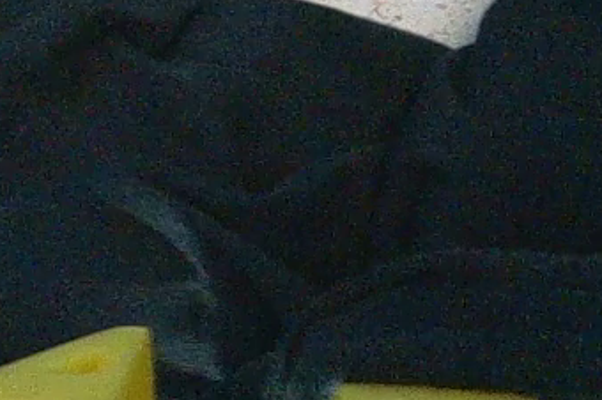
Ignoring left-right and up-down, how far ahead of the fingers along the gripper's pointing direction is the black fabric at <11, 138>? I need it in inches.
Around 5.2in forward.
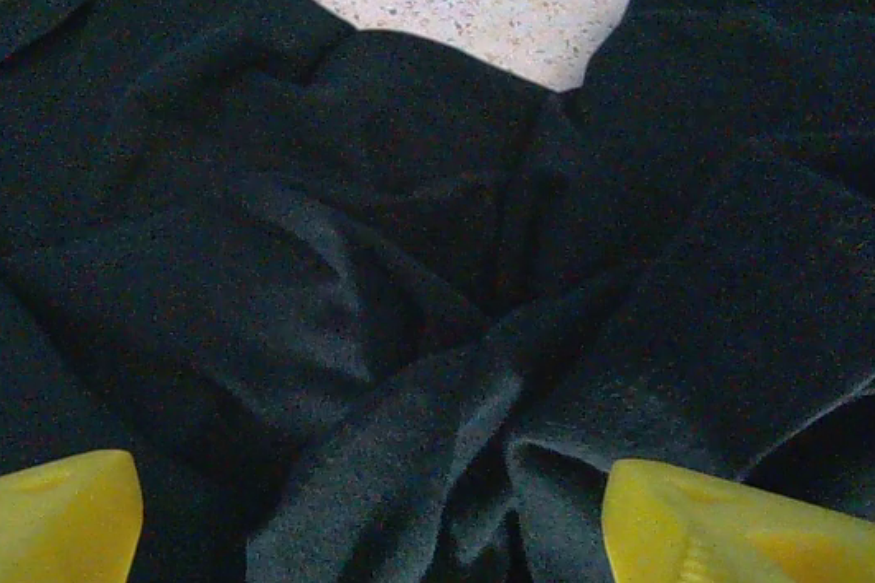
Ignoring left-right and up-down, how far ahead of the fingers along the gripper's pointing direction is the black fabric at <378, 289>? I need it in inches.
Around 3.8in forward.
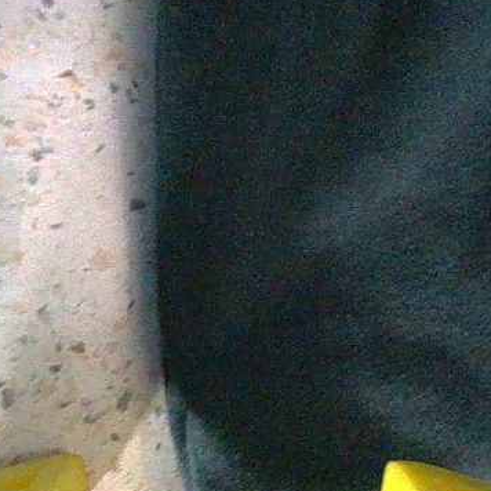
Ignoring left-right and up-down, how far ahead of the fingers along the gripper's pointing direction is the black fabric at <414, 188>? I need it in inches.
Around 1.8in forward.
